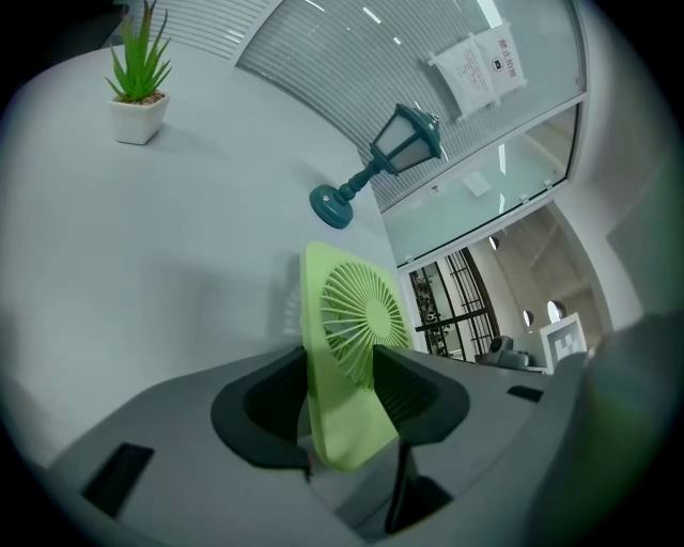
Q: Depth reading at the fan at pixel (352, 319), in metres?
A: 0.110m
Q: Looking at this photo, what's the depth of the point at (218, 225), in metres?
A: 0.116m
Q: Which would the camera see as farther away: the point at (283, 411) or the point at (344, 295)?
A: The point at (344, 295)
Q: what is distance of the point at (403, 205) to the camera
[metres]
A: 0.992m
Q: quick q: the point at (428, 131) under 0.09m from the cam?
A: No
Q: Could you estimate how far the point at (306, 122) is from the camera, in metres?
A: 0.356m
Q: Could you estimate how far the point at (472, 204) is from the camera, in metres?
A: 1.314m
